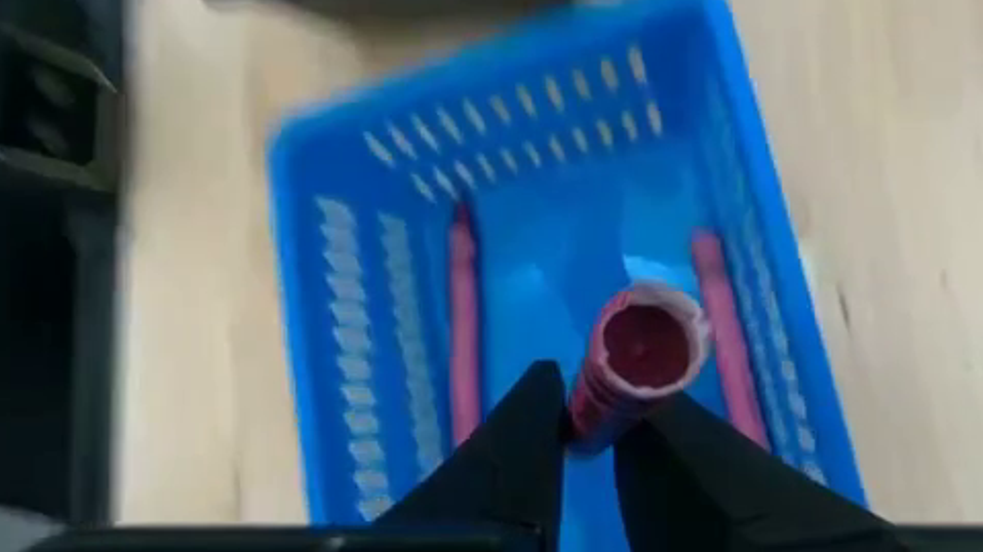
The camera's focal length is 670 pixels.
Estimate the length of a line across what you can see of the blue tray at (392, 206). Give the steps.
Physical size ≈ 11.1 cm
Edges: (293, 361), (793, 236)
Apparent size = √((793 − 293)² + (361 − 236)²) = 515 px
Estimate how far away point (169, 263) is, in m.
0.245
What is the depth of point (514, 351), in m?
0.197
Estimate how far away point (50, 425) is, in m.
0.247
